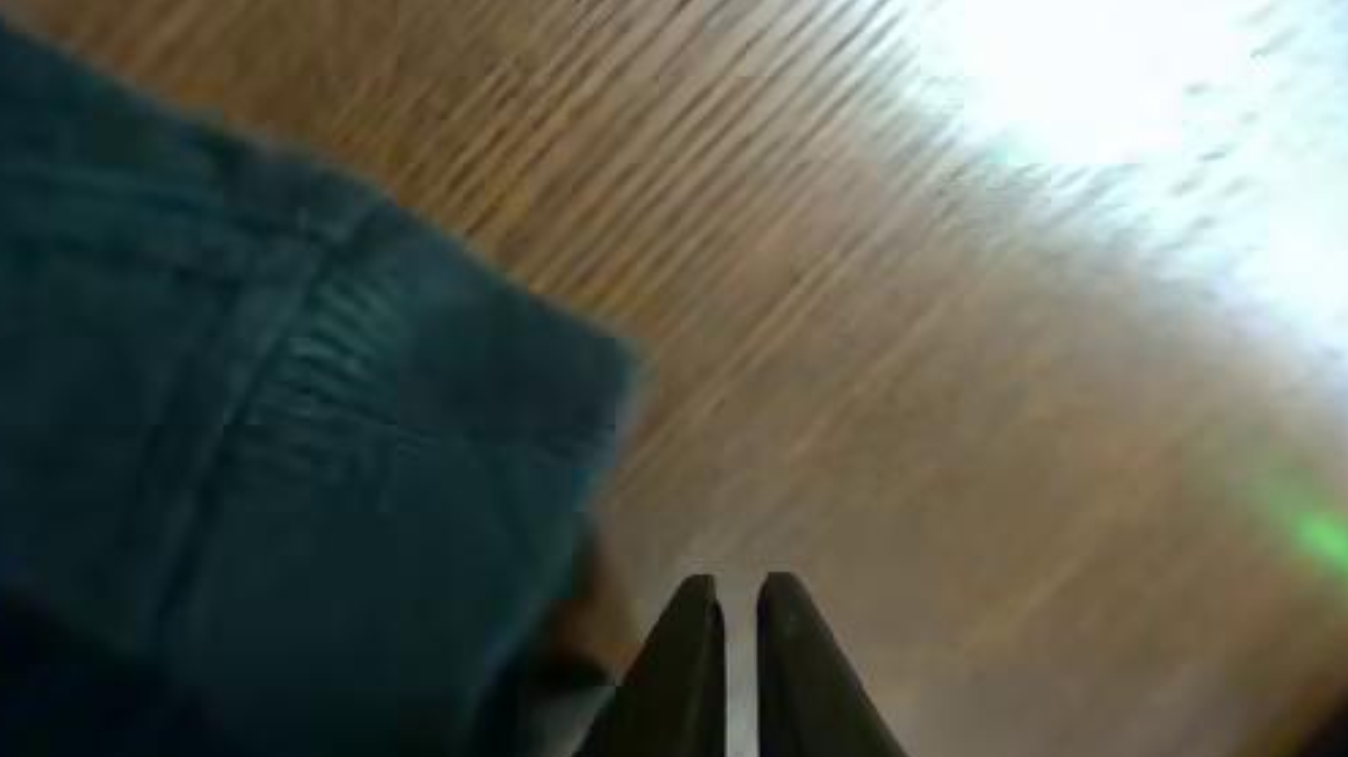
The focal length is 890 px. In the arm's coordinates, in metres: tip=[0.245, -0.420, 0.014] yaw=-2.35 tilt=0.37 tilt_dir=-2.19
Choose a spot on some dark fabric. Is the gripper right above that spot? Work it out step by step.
Dark fabric: pixel (246, 428)
Going straight down, the gripper lands at: (680, 504)
Gap right in the picture ≈ -0.047 m
Gap up in the picture ≈ 0.022 m
Picture right, in the arm's axes = (cos(yaw), sin(yaw)) = (cos(-2.35), sin(-2.35)) = (-0.703, -0.711)
Picture up, in the arm's axes = (-sin(yaw), cos(yaw)) = (0.711, -0.703)
Move = gap right · picture right + gap up · picture up = -0.047 · (-0.703, -0.711) + 0.022 · (0.711, -0.703) = (0.049, 0.018) m
Goal = tip + move = (0.245, -0.420) + (0.049, 0.018) = (0.294, -0.402) m
Length of the move = √(0.049² + 0.018²) = 0.052 m
Lined up (within 0.02 m)? 0.052 ≥ 0.02, so no
